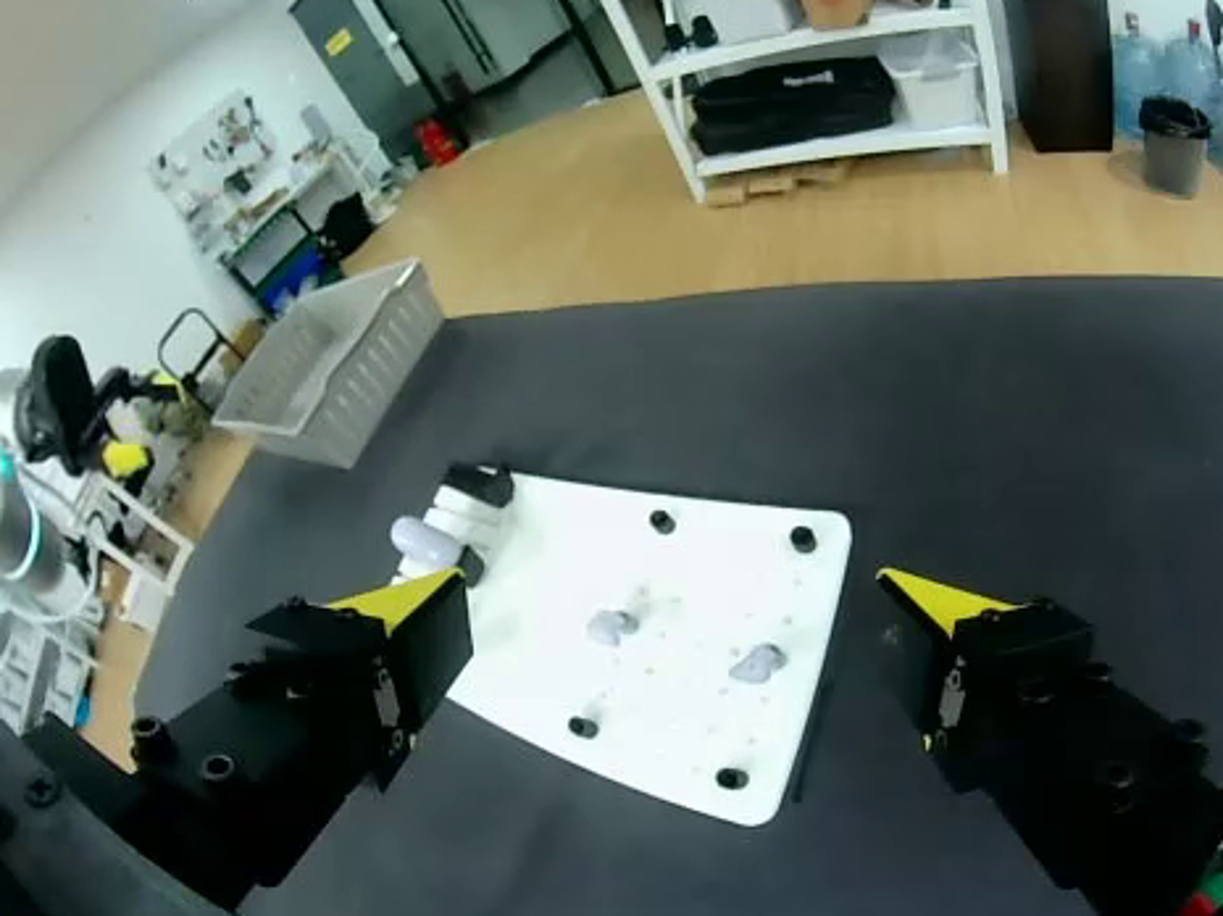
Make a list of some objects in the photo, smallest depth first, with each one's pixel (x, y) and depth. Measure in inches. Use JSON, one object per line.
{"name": "white board", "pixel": [671, 651], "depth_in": 10.1}
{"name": "white plastic bin", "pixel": [387, 343], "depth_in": 20.4}
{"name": "white metal shelf", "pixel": [887, 19], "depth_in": 51.4}
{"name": "white plastic bin", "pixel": [937, 77], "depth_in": 57.2}
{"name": "white metal shelf", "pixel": [898, 138], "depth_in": 65.1}
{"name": "black bag", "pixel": [764, 106], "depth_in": 70.8}
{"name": "black bag", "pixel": [348, 225], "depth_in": 147.5}

